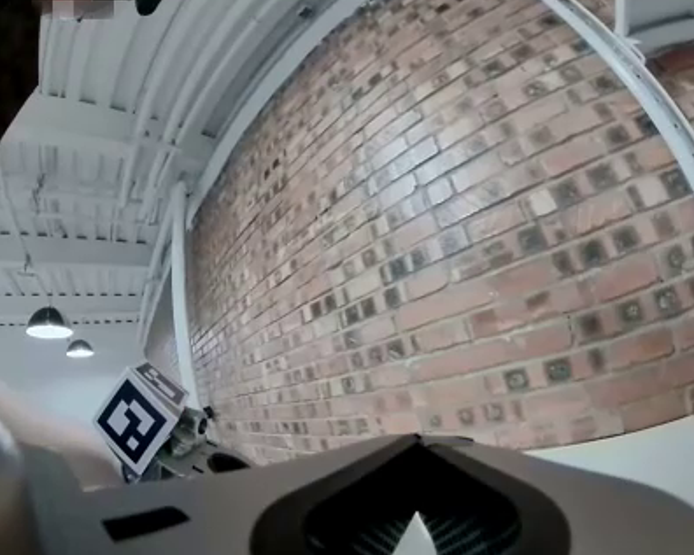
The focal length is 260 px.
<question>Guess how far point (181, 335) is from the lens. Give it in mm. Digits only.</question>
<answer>1557</answer>
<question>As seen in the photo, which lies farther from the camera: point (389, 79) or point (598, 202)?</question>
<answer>point (389, 79)</answer>
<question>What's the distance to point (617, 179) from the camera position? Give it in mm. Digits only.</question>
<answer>294</answer>
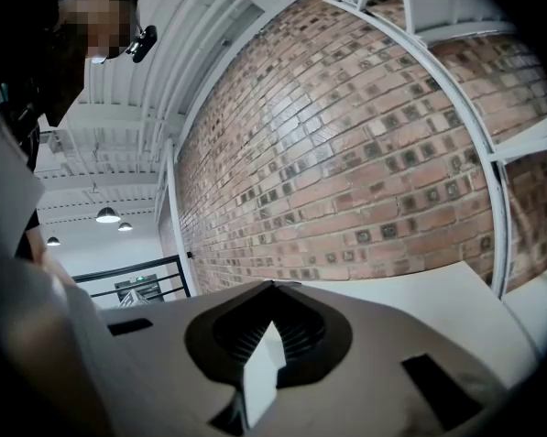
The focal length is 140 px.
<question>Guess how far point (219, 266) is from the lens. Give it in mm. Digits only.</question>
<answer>1089</answer>
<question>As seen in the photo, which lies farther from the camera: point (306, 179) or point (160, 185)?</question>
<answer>point (160, 185)</answer>
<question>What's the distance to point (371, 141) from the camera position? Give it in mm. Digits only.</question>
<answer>334</answer>
